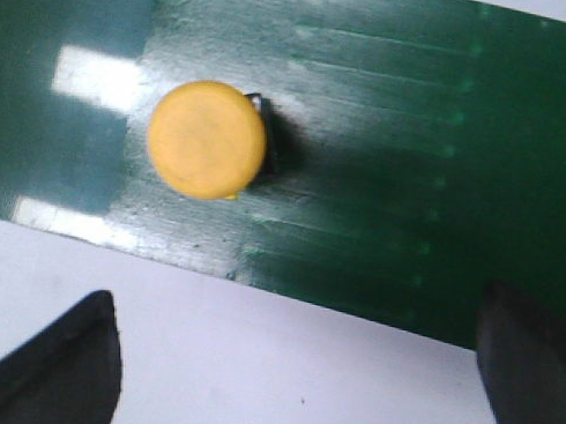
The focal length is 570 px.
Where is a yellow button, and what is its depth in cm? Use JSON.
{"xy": [209, 140], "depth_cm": 17.8}
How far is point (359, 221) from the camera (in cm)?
25.0
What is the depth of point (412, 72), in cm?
24.6
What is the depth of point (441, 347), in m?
0.32
